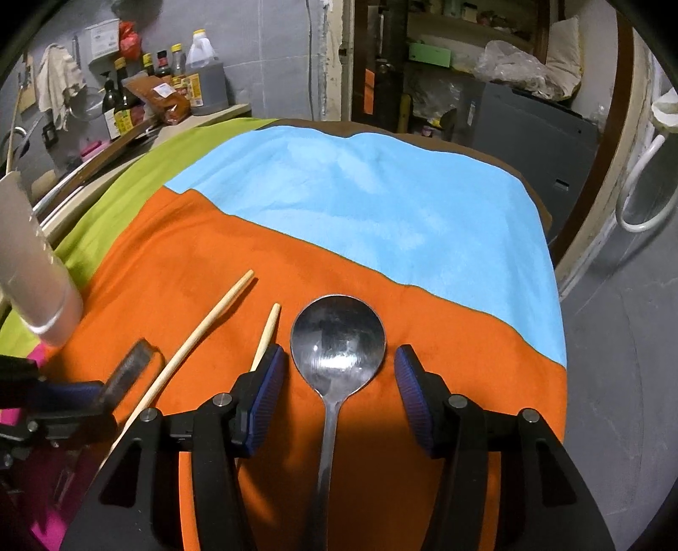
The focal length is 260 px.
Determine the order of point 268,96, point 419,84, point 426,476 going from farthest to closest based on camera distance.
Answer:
point 419,84, point 268,96, point 426,476

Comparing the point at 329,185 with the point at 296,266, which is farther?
the point at 329,185

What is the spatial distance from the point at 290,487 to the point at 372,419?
0.147ft

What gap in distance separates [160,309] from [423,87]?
1.78 m

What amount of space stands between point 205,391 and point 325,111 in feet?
1.98

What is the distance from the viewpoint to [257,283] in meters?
0.14

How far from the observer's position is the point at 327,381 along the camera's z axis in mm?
105

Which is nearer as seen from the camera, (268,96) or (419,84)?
(268,96)

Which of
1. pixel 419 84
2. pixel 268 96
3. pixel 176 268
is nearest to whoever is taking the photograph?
pixel 176 268

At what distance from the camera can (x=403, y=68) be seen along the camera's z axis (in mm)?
953

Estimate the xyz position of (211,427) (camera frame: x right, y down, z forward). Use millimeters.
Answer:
(-37, 43, 62)

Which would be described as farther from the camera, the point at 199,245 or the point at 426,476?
the point at 199,245

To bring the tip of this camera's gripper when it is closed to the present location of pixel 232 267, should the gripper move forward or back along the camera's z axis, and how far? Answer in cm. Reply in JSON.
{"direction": "forward", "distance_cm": 1.9}

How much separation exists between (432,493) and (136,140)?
0.70m

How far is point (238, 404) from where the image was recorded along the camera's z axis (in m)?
0.07

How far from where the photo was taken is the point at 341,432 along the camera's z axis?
0.309ft

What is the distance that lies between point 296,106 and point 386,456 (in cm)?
65.8

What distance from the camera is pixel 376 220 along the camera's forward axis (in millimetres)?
167

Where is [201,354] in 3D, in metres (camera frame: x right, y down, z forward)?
(-0.066, 0.035, 0.112)

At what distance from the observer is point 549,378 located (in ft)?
0.32

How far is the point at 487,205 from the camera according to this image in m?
0.17

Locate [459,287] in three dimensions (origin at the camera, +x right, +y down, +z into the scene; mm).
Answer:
(67, 2, 129)

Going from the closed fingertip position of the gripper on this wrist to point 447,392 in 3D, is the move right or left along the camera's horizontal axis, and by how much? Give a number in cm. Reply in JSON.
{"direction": "right", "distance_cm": 3.8}

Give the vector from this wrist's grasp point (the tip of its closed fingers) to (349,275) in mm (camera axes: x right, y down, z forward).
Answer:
(6, -41, 13)

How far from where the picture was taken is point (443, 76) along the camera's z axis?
1.11 metres

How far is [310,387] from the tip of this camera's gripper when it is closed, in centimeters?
2.7

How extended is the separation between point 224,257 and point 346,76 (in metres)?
0.54
